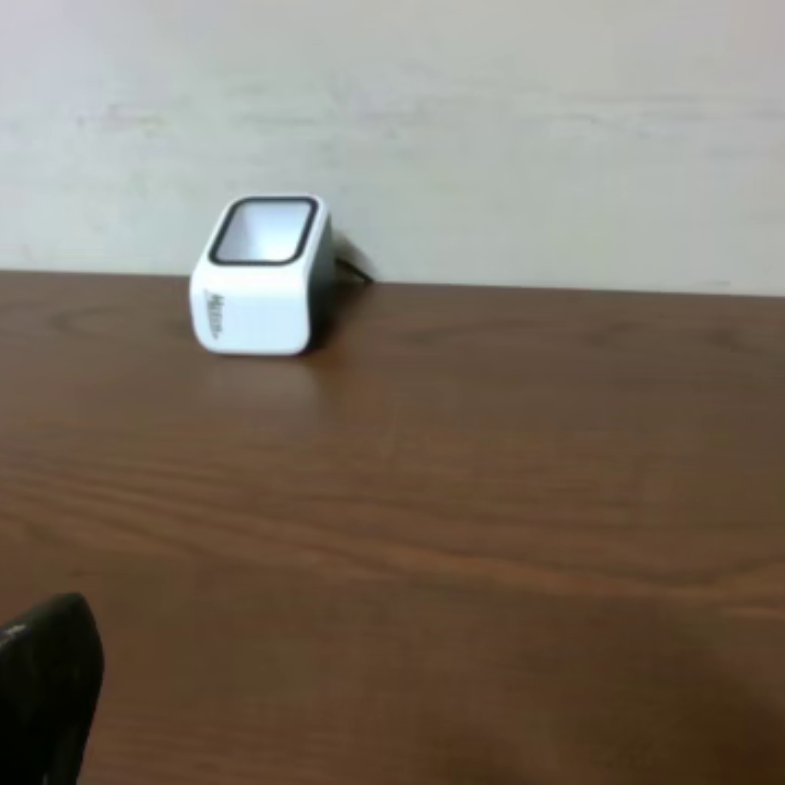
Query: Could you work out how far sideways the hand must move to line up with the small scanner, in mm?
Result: left: 127
